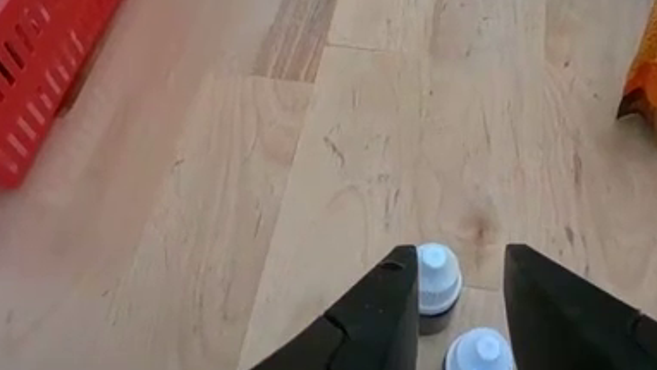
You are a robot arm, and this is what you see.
In the depth comparison of pixel (100, 9) and the tiny white-capped bottle @ (478, 369), the closer one is the tiny white-capped bottle @ (478, 369).
Pixel (460, 80) and pixel (594, 308) differ in depth, and the closer of them is pixel (594, 308).
Measured point to point, the tiny white-capped bottle @ (478, 369) and pixel (460, 80) are 126 mm apart.
The camera is separated from pixel (509, 186) by 197 mm.
In camera coordinates, pixel (491, 308) has a depth of 178 mm.
From the lens, pixel (100, 350) is about 188 mm away.
Relative to the camera, pixel (497, 176) sits at a depth of 200 mm.
